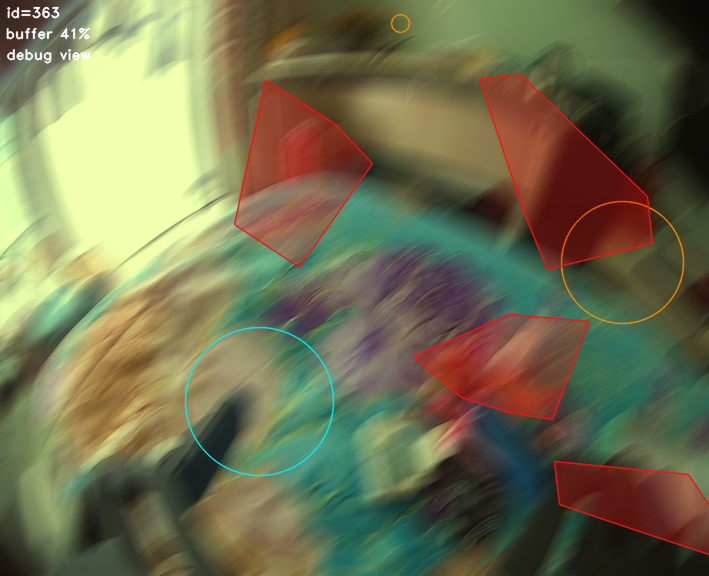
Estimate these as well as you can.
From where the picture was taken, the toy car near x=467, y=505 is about 12.7 centimetres away.
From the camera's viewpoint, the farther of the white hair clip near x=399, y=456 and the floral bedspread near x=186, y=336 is the floral bedspread.
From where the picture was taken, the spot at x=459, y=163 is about 117.4 centimetres away.
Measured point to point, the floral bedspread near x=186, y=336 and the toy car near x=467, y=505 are 26.6 centimetres apart.
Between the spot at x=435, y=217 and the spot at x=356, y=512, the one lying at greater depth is the spot at x=435, y=217.
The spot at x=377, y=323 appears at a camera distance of 25.0 centimetres.
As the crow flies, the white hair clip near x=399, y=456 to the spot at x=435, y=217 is 34.5 centimetres.
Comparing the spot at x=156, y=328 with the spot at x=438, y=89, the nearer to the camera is the spot at x=156, y=328.
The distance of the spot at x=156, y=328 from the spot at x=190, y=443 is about 20.9 centimetres.
